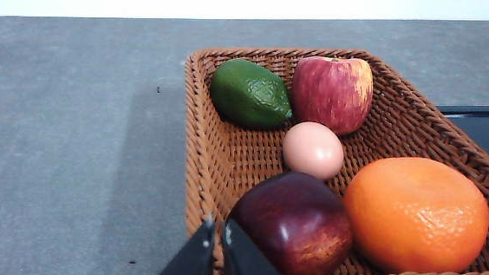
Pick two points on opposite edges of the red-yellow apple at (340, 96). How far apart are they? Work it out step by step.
Physical size ≈ 6.8 cm
Opposite edges: (292, 94), (372, 98)
Size in pixels = √((372 - 292)² + (98 - 94)²) = 80 px
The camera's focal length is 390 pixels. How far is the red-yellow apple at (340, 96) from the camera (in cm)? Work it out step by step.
Depth = focal length · physical size / size in pixels = 390 · 6.8 / 80 = 33.1 cm
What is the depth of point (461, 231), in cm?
20.0
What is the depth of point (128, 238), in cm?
27.2
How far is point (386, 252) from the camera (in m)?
0.212
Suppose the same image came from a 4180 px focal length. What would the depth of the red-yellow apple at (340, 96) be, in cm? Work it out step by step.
Depth = focal length · physical size / size in pixels = 4180 · 6.8 / 80 = 355.3 cm
